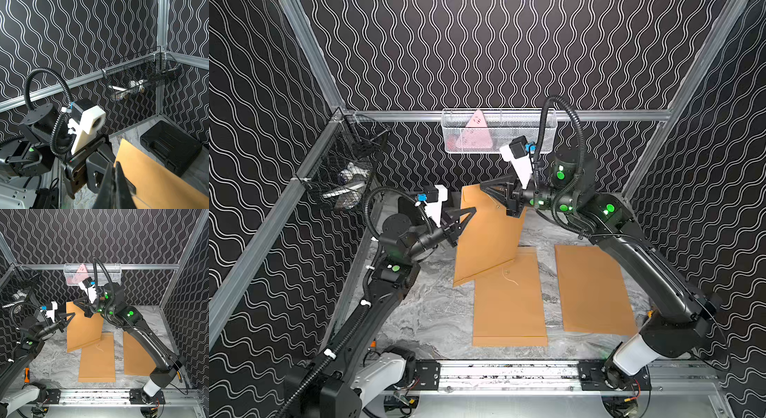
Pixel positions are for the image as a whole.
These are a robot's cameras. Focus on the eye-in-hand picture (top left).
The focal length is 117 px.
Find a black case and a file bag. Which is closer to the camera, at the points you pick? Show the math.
Black case: pixel (169, 144), depth ~ 57.1 cm
File bag: pixel (151, 173), depth ~ 13.7 cm
Depths: 13.7 < 57.1
Closer to the camera: file bag
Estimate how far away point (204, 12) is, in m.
0.439
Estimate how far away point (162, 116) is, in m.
0.838
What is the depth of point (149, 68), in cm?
68.7
